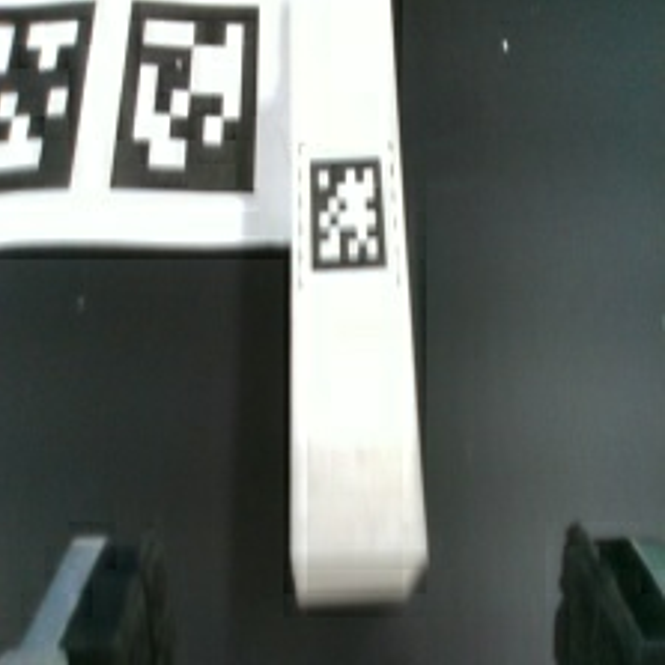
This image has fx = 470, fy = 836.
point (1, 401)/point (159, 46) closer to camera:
point (1, 401)
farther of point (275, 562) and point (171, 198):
point (171, 198)
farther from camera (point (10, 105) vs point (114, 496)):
point (10, 105)
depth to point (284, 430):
5.6 inches
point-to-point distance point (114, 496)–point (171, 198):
2.3 inches
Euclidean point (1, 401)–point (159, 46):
3.5 inches
